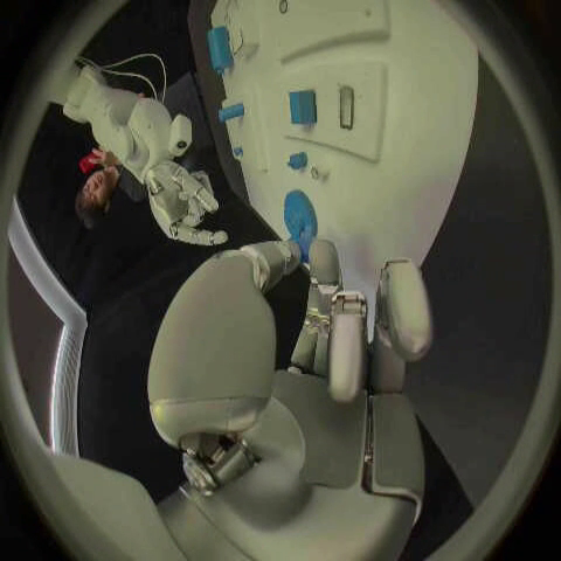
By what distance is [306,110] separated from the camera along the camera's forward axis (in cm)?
9.5

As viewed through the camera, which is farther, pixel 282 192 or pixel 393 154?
pixel 282 192

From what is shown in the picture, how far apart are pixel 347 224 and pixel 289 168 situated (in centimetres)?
9.1

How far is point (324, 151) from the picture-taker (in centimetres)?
11.9

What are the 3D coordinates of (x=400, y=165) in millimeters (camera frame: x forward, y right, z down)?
(75, 76, -60)

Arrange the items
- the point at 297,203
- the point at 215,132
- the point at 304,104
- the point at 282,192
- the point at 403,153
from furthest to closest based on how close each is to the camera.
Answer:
the point at 215,132 > the point at 282,192 > the point at 297,203 > the point at 304,104 > the point at 403,153

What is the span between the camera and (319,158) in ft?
0.420

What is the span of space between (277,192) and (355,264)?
0.477ft

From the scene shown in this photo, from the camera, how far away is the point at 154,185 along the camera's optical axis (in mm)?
183

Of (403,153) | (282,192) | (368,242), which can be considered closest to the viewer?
(403,153)

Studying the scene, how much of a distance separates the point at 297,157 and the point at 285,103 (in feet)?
0.168

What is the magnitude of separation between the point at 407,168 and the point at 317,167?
85 millimetres

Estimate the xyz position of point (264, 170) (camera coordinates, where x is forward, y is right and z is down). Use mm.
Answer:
(217, -27, -135)

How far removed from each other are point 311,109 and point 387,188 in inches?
3.01

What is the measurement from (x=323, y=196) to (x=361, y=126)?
0.073 metres

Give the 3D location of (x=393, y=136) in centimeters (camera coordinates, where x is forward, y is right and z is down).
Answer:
(6.9, 7.0, -7.4)

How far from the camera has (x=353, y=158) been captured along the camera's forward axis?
0.330 ft

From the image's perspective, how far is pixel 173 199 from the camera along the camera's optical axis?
0.205 metres

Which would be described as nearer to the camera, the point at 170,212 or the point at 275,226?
the point at 170,212

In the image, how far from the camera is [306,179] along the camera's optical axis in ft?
0.517

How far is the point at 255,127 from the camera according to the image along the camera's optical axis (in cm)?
18.3

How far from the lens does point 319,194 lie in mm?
154

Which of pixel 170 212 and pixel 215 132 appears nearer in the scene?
pixel 170 212
